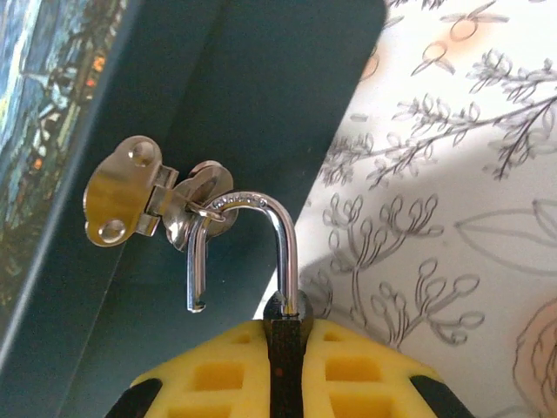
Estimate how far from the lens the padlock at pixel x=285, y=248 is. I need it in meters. About 0.086 m.
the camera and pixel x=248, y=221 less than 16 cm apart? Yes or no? Yes.
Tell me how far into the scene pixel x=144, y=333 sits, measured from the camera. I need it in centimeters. About 9.8 cm.
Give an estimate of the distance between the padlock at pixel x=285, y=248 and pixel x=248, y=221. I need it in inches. About 1.0 in.
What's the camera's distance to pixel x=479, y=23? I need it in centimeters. About 9.4 cm.
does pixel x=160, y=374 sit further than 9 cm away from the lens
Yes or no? No.
